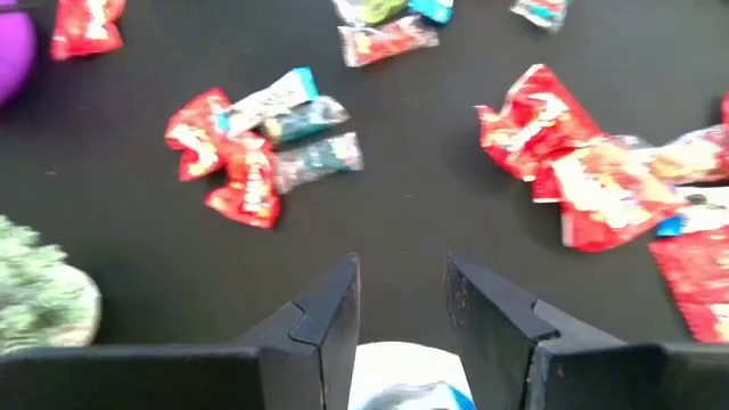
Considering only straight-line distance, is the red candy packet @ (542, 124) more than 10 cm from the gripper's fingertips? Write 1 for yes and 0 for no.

1

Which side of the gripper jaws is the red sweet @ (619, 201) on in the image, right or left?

Right

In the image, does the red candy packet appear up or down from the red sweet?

Up

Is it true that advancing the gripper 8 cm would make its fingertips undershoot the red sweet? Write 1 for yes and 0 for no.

1

